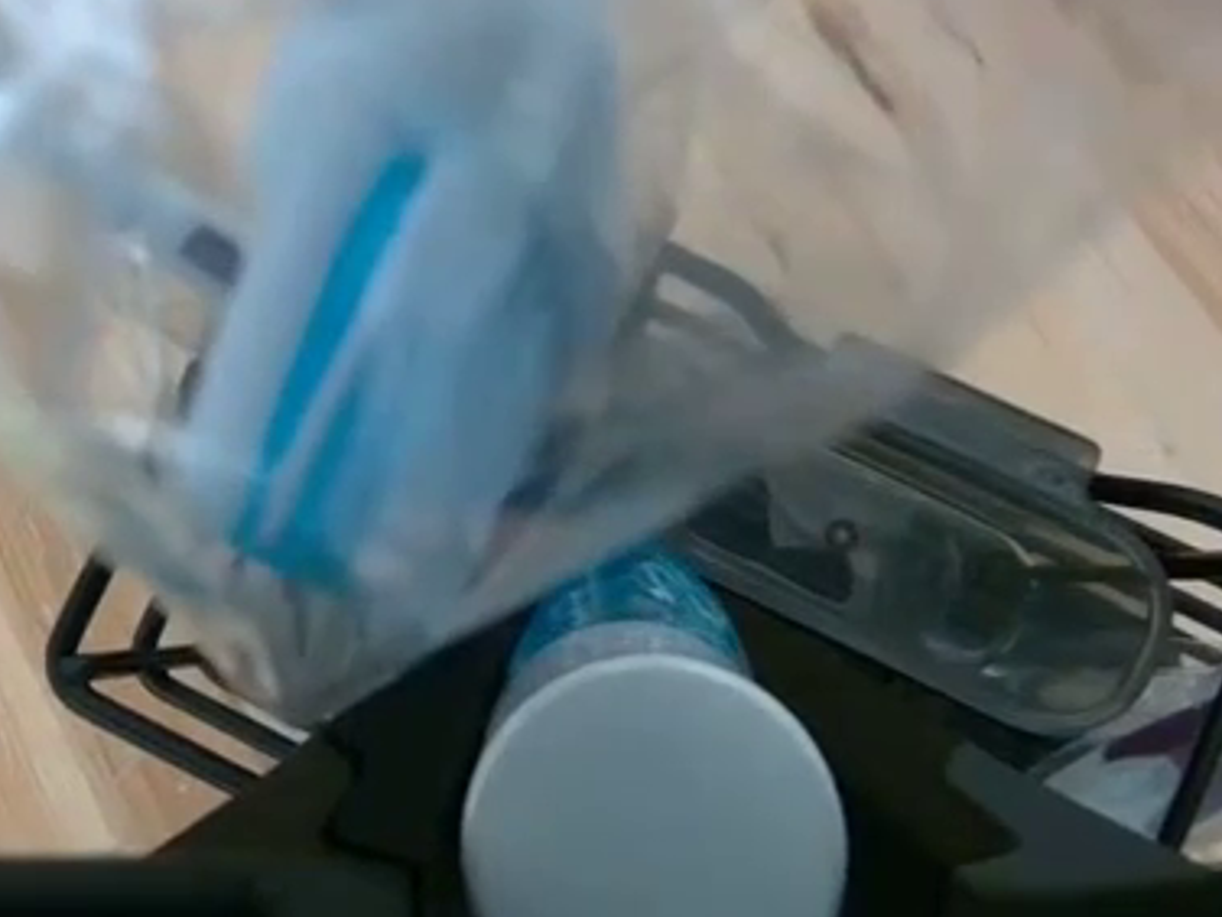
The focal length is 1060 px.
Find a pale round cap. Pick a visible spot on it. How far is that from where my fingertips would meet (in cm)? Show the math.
Where the fingertips would meet: pixel (607, 645), depth ≈ 10.9 cm
Pale round cap: pixel (651, 814), depth ≈ 6.4 cm
Ahead = object depth − fingertip depth = 6.4 − 10.9 = -4.5 cm
Right of the fingertips ≈ -0.2 cm
Down from the fingertips ≈ 0.3 cm
Total distance = √(ahead² + right² + down²) = √((-4.5)² + (-0.2)² + 0.3²) = 4.5 cm
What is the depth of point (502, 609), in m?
0.094
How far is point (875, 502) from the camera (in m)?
0.107
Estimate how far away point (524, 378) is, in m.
0.095
